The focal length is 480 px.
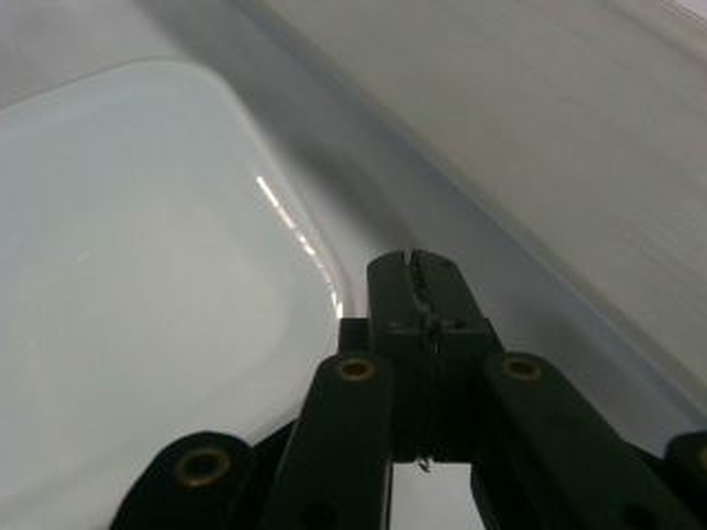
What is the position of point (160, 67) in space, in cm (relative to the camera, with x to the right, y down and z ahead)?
(-9.2, -9.5, 23.1)

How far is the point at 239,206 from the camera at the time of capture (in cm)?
20.3

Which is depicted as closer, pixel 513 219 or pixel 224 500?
pixel 224 500

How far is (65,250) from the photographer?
0.638 feet

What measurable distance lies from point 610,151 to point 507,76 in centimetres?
5.7

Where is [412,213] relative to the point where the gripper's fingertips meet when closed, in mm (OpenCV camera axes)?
(12, -28, 88)

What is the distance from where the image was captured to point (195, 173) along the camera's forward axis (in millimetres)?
209

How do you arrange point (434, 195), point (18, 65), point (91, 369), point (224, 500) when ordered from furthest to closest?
point (18, 65) → point (434, 195) → point (91, 369) → point (224, 500)

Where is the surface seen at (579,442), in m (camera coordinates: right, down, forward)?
(0.027, 0.021, 0.056)

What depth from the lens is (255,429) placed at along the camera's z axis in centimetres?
16.6

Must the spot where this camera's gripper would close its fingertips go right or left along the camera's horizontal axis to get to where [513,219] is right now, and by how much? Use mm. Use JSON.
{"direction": "right", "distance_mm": 49}

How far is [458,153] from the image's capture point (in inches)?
7.71

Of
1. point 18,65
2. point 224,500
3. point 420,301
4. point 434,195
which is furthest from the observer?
point 18,65

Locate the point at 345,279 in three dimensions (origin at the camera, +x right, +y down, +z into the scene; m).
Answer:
(-0.003, 0.006, 0.188)

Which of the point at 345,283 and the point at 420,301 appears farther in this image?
the point at 345,283

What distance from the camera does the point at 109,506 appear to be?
0.15m

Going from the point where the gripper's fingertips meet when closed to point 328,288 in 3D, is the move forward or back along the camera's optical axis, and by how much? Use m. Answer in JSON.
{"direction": "forward", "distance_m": 0.074}

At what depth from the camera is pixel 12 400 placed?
172mm

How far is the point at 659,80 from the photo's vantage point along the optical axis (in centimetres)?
21.0

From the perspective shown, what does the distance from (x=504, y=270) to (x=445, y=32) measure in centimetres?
12.1

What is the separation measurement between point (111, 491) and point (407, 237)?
0.14 meters

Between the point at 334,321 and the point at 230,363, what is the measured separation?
41 mm

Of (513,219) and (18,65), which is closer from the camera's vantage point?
(513,219)

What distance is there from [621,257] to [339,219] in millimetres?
109

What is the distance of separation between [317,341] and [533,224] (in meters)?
0.09

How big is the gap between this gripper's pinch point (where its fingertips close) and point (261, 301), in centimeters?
8.8

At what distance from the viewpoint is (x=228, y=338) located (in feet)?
0.59
